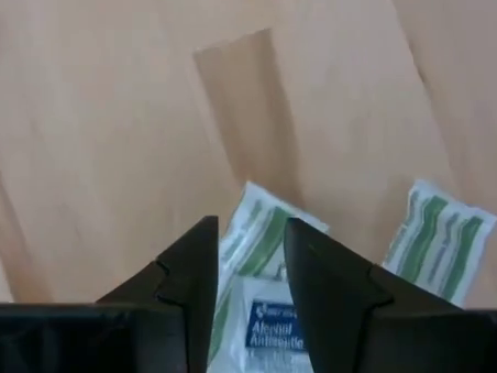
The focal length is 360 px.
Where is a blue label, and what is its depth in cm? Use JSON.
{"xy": [272, 324], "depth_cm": 13.2}
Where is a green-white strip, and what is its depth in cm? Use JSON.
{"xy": [255, 221], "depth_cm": 13.5}
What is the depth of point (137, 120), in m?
0.14
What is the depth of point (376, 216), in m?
0.14
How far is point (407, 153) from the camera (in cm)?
14.3
